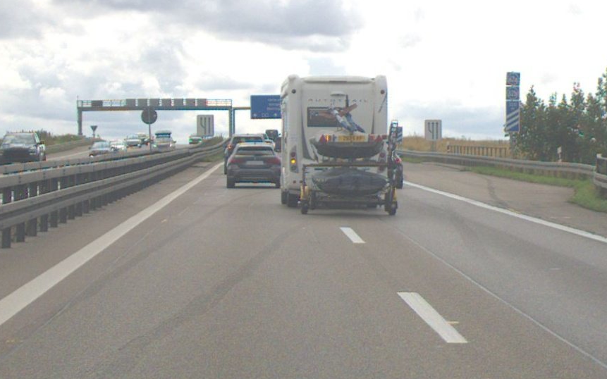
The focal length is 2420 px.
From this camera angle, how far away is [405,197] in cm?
4756

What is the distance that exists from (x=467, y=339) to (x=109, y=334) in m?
2.73

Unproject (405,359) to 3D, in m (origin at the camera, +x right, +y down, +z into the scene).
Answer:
(0.71, 1.17, 16.78)

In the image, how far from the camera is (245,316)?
20.5 metres

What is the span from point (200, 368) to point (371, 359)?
1409 mm

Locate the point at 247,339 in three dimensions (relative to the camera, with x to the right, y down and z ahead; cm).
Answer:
(-42, 112, 1801)

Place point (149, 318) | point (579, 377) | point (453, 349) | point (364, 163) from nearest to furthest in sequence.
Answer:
point (579, 377) → point (453, 349) → point (149, 318) → point (364, 163)

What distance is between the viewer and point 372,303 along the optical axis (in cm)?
2221

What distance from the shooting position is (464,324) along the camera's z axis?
19.8 metres

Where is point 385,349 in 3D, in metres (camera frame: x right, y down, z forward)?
(0.59, 1.15, 17.43)

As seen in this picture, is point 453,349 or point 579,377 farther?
point 453,349

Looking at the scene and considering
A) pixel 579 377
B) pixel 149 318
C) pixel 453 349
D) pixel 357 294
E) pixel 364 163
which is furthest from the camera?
pixel 364 163

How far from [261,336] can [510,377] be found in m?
3.31

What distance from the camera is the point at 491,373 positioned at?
15.8 m

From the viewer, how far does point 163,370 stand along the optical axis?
51.6 feet

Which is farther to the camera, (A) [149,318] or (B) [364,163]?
(B) [364,163]

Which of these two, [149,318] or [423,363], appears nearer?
[423,363]

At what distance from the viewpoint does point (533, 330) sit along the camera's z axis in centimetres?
1930

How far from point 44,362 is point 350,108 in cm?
3261

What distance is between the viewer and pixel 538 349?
690 inches

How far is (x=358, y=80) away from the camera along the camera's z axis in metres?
51.6

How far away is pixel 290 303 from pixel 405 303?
1064 millimetres

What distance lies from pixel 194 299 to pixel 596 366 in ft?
22.0
